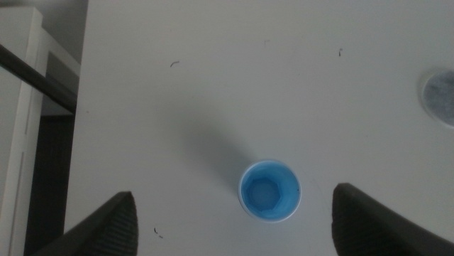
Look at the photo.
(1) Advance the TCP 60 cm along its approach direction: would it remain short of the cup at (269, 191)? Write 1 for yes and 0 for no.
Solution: 0
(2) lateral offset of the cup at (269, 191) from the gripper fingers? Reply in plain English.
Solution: From here, 5.3 cm right.
